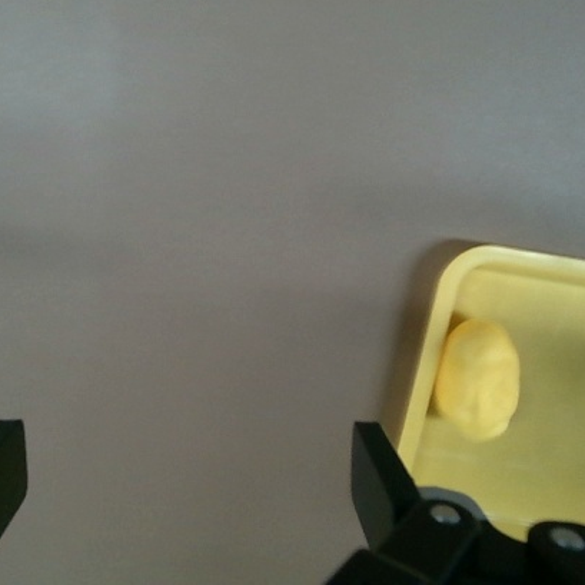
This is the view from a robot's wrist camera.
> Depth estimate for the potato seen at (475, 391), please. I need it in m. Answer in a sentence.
From where the picture was taken, the potato seen at (475, 391) is about 0.417 m away.
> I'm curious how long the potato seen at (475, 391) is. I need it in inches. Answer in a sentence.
Along its longest axis, the potato seen at (475, 391) measures 3.5 in.
